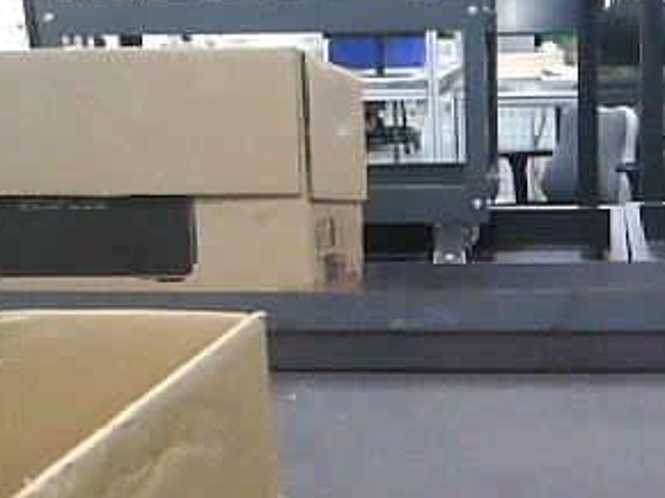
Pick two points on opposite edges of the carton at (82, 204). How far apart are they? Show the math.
Real size ≈ 22.1 cm
Edges: (82, 51), (82, 288)
Apparent size = 288 − 51 = 237 px
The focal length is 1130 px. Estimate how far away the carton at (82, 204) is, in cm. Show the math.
Depth = focal length × real size / apparent size = 1130 × 22.1 / 237 = 105.4 cm
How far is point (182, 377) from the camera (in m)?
0.43
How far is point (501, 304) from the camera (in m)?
1.02
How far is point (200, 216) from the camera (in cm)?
105.1
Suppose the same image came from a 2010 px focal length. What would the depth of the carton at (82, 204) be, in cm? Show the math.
Depth = focal length × real size / apparent size = 2010 × 22.1 / 237 = 187.4 cm
